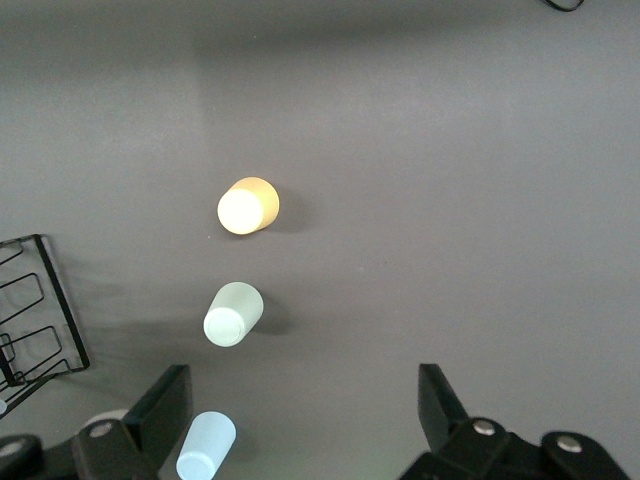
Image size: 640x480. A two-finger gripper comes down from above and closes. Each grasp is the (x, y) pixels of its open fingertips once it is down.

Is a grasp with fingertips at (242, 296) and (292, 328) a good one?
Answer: No

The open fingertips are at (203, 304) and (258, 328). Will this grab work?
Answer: Yes

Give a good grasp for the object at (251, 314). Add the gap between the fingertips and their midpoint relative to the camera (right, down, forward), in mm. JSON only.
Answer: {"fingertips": [[205, 300], [256, 332]], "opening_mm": 83, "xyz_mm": [-126, 104, 534]}

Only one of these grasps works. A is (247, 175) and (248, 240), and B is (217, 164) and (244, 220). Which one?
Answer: A

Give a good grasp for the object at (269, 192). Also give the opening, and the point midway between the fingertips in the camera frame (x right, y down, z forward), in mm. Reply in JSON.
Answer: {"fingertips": [[234, 180], [263, 234]], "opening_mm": 79, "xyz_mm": [-95, -44, 502]}

